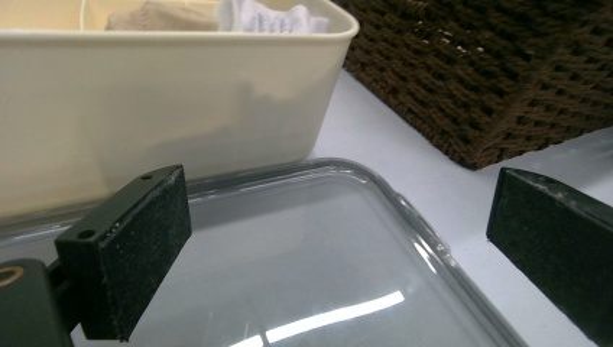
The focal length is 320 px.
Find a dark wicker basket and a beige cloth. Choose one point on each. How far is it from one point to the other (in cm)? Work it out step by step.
Dark wicker basket: pixel (487, 68), depth ≈ 17.9 cm
Beige cloth: pixel (158, 18), depth ≈ 12.0 cm
Difference across the image ≈ 16.1 cm
Depth difference = 17.9 - 12.0 = 5.9 cm
Distance = √(difference across the image² + depth difference²) = √(16.1² + 5.9²) = 17.1 cm
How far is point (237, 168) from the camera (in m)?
0.16
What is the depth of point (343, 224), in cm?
15.4
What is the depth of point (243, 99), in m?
0.13
